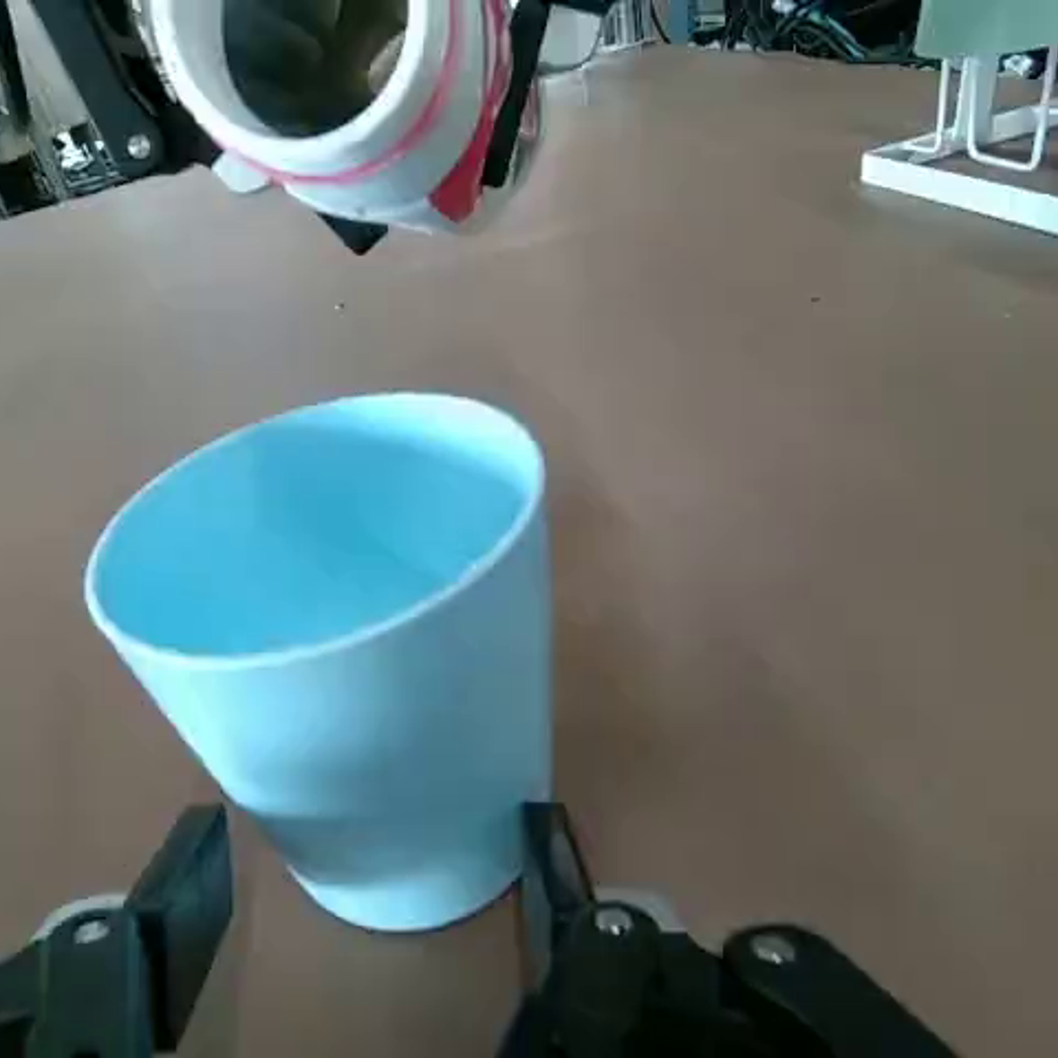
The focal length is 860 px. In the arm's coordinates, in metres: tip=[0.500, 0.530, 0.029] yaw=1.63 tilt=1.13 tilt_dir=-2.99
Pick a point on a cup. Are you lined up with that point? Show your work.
Cup: at (347, 662)
Going straight down, the gripper lands at: (409, 910)
Offset right in the image ≈ 0.010 m, ignoring height (the point only appears left of the landing spot because of the viewpoint)
Offset up in the image ≈ -0.018 m, ignoring height (the point only appears above the landing spot because of the viewpoint)
Image right, in the arm's axes = (cos(yaw), sin(yaw)) = (cos(1.63), sin(1.63)) = (-0.059, 0.998)
Image up, in the arm's axes = (-sin(yaw), cos(yaw)) = (-0.998, -0.059)
Move = offset right * image right + offset up * image up = 0.010 * (-0.059, 0.998) + (-0.018) * (-0.998, -0.059) = (0.017, 0.011) m
Target = tip + move = (0.500, 0.530) + (0.017, 0.011) = (0.517, 0.541) m
Distance to move = sqrt(0.017^2 + 0.011^2) = 0.02025 m
Lined up (within 0.02 m)? 0.02025 >= 0.02, so no
